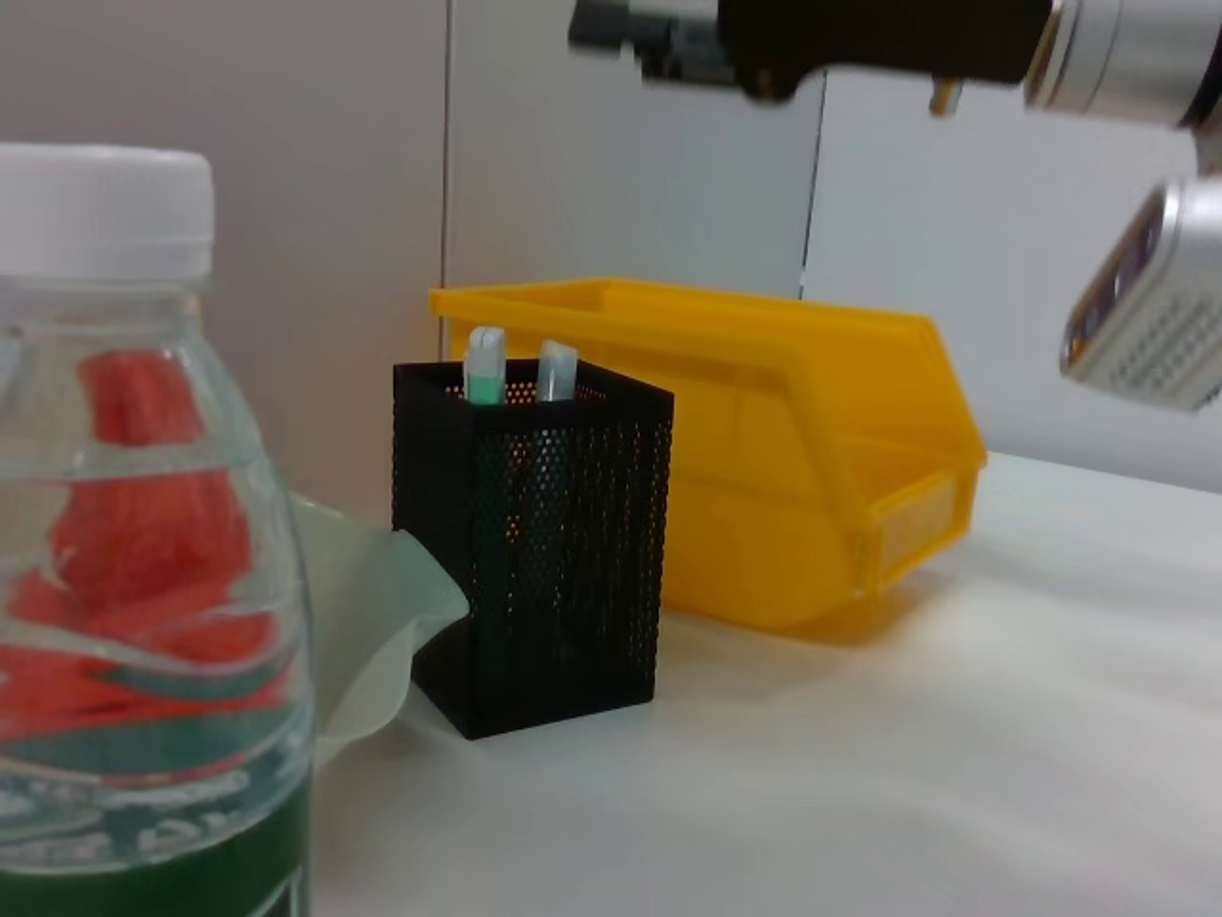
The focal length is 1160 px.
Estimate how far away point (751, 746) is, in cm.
37.8
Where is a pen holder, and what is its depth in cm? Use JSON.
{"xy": [537, 575], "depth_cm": 36.6}
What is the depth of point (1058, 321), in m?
0.800
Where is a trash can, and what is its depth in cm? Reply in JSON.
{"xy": [802, 480], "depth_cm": 43.6}
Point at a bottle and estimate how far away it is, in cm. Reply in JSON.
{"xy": [134, 575], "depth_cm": 16.1}
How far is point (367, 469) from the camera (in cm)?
54.9
